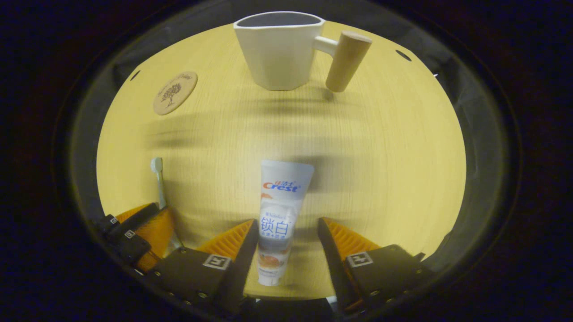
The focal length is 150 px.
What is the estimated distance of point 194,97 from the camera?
0.490ft

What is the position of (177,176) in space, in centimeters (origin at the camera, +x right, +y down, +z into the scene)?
(-14.0, 1.7, 14.3)

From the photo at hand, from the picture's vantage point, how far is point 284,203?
0.117 metres

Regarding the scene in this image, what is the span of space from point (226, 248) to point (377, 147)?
0.193 metres

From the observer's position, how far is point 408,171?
0.148m

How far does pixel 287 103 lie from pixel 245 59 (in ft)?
0.251

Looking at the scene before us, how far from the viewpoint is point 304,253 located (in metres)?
0.141

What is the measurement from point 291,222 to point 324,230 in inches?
1.41

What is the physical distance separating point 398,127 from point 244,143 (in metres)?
0.205

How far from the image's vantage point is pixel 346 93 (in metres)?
0.154

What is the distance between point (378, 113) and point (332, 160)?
0.337ft

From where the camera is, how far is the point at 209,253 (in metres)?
0.071

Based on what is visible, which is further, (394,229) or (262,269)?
(394,229)

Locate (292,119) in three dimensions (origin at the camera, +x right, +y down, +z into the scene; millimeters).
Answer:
(6, -56, 150)

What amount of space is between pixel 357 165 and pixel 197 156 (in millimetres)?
184

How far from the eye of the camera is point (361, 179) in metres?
0.147

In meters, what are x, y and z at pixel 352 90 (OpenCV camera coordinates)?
(0.087, -0.113, 0.155)

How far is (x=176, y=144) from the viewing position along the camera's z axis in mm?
145

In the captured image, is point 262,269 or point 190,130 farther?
point 190,130

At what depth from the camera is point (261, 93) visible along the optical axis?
0.498 ft

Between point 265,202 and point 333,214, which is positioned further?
point 333,214
